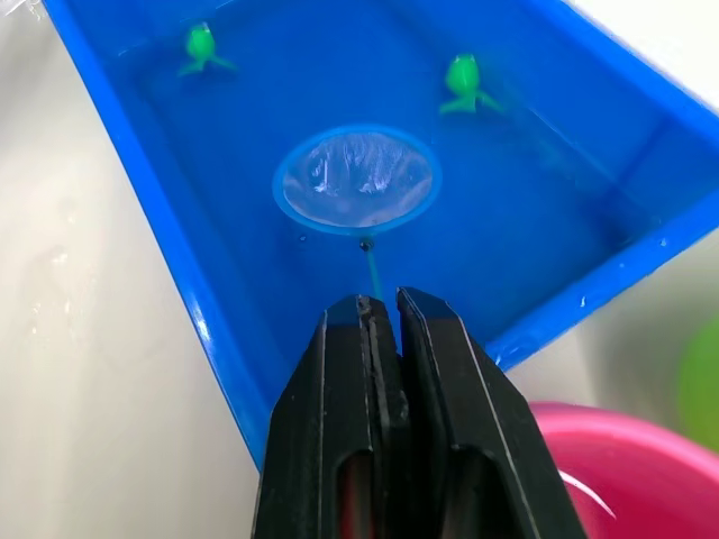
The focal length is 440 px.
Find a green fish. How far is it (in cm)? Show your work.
Position in the image: (463, 73)
Edges: (470, 54), (471, 111)
Size in pixels = √((471 - 470)² + (111 - 54)²) = 57 px
Real size ≈ 2.9 cm
Distance from the camera = focal length · real size / size in pixels = 440 · 2.9 / 57 = 22.4 cm
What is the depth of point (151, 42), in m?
0.272
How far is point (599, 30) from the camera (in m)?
0.171
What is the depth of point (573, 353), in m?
0.184
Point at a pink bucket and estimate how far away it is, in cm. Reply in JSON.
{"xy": [643, 474], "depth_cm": 12.1}
